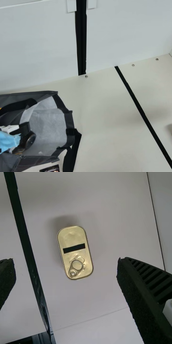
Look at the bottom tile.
> What does the SPAM tin at (76, 253) measure lengthwise? Tell me briefly.
around 3.9 inches
> Would you mind estimating how wide the SPAM tin at (76, 253) is? Answer in a sentence.
That'd be about 2.2 inches.
